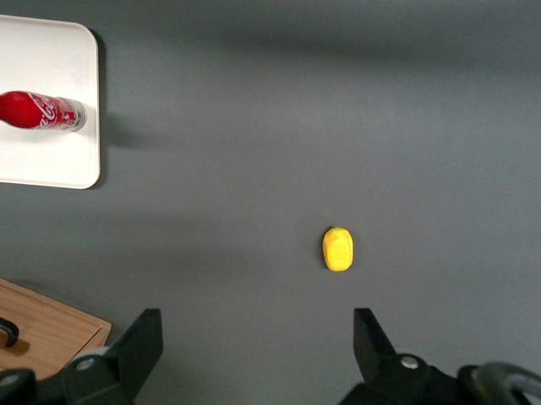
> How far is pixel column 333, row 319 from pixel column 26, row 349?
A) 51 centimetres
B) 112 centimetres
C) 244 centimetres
A
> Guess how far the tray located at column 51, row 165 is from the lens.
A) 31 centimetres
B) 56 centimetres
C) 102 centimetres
B
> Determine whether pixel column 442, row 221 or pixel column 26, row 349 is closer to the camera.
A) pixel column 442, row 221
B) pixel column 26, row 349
B
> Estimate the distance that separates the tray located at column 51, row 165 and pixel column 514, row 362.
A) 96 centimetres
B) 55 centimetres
A
